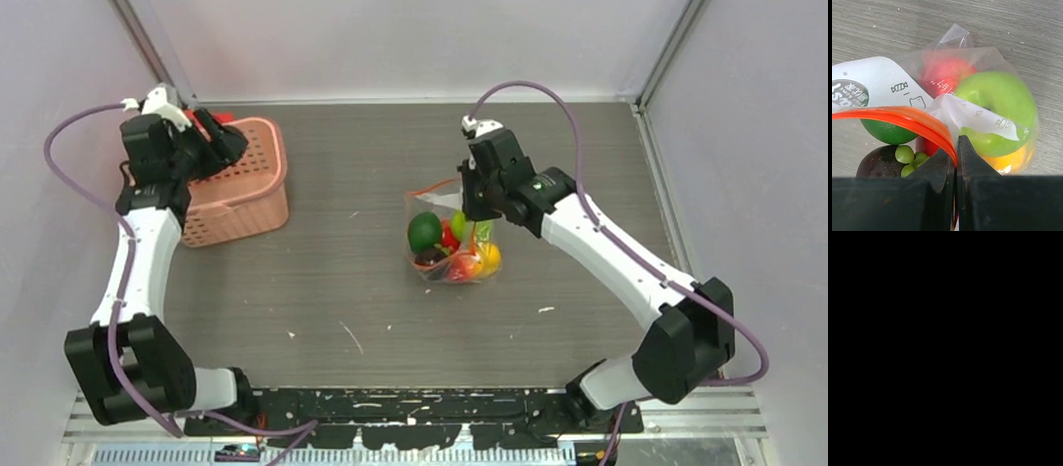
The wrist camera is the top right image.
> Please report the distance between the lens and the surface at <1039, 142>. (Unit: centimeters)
About 30.4 cm.
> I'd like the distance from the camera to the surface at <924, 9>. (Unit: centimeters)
About 30.8 cm.
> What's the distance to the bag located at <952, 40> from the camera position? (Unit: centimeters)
About 30.6 cm.
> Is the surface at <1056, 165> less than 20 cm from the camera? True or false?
False.
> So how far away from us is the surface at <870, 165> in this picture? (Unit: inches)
About 8.4 in.
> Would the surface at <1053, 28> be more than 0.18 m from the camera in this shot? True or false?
True.
